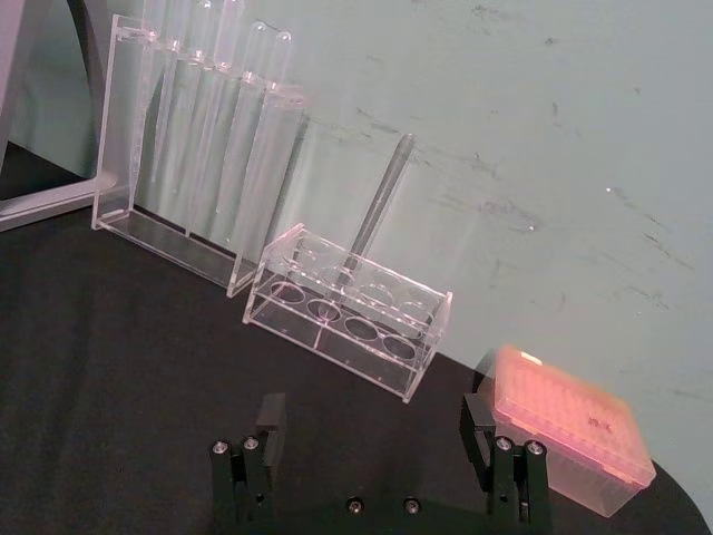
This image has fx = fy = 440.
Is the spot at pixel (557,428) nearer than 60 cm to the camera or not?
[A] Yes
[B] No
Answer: [A]
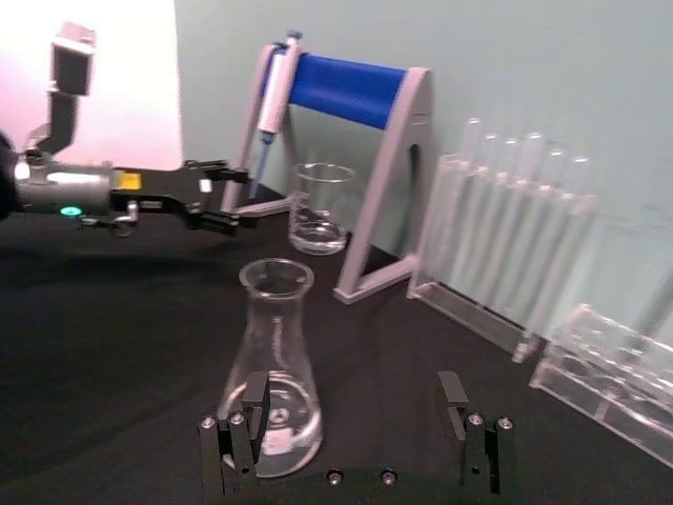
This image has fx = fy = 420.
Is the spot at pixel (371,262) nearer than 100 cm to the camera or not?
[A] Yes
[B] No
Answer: [A]
